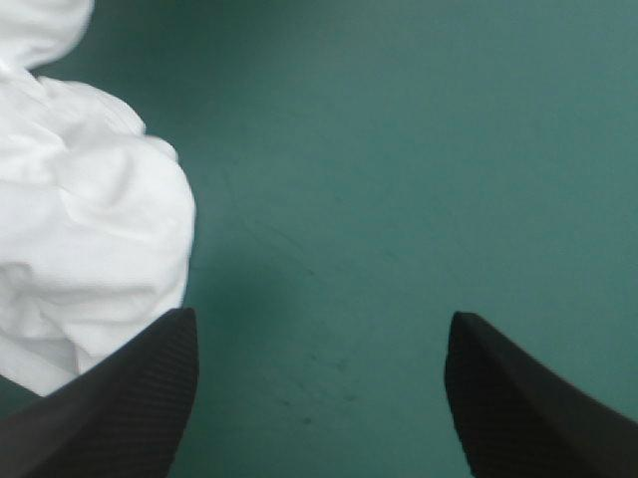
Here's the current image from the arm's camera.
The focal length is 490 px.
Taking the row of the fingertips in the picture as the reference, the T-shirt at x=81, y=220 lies above it.
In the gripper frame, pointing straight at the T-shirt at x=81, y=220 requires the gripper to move down.
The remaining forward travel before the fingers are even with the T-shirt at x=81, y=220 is 14.3 cm.
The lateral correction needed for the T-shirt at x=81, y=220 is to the left.
